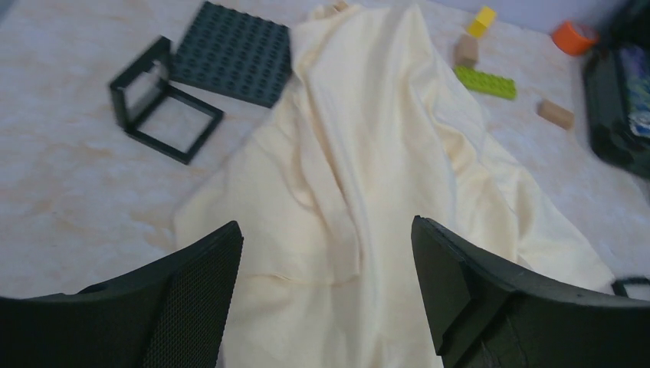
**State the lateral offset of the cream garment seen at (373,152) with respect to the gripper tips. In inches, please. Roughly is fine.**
right 2

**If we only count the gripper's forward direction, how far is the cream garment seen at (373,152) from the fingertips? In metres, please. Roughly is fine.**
0.17

